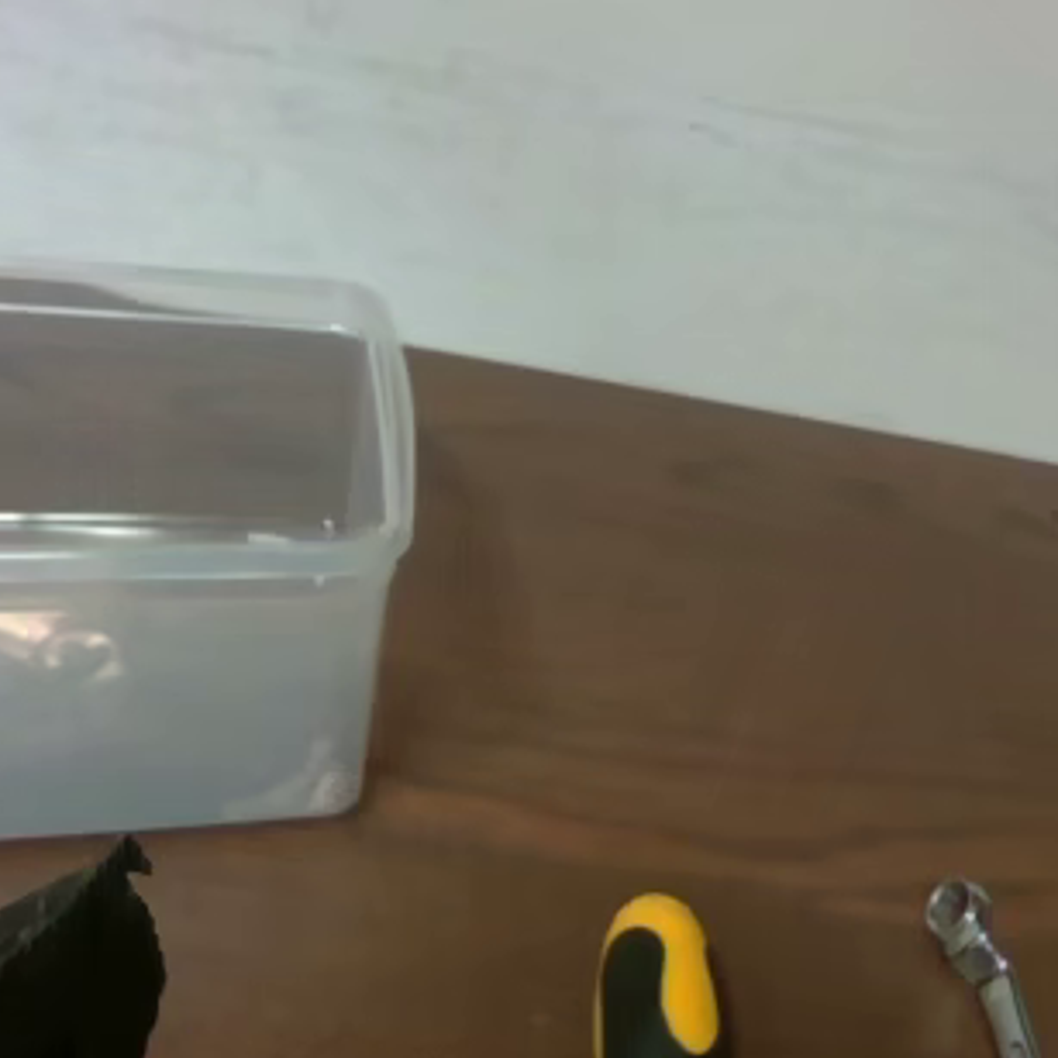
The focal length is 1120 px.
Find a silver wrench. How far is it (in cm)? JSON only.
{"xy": [997, 1008], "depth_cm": 30.3}
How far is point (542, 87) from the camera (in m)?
0.54
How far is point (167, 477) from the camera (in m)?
0.41
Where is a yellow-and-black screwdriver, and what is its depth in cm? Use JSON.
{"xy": [659, 1032], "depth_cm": 24.9}
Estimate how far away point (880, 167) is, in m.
0.55
